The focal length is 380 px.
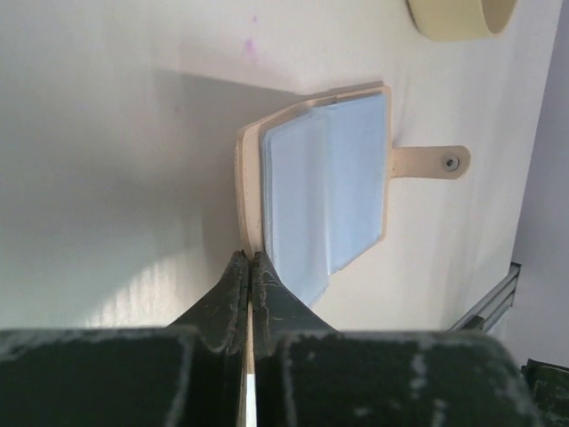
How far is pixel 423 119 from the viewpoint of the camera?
0.973 ft

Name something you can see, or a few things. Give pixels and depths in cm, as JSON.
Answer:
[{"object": "holder", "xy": [249, 178], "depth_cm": 13.5}]

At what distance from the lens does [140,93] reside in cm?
12.8

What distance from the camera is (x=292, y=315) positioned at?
0.087 m

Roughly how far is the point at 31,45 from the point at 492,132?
441 mm

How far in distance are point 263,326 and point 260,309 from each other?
0.037ft

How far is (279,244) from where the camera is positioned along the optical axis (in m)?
0.156

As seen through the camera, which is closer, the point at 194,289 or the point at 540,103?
the point at 194,289

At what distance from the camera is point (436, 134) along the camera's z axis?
0.318 meters

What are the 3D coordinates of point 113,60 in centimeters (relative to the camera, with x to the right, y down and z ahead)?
(-5.6, -5.0, 12.0)

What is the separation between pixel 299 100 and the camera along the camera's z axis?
0.622ft

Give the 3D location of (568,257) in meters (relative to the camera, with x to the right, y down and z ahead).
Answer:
(0.448, 0.070, 0.635)

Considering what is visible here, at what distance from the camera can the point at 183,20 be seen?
13.5cm

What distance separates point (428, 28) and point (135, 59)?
0.663 feet

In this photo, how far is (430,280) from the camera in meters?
0.376

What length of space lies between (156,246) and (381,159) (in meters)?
0.149

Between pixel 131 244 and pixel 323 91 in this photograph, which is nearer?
pixel 131 244

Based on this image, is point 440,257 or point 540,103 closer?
point 440,257
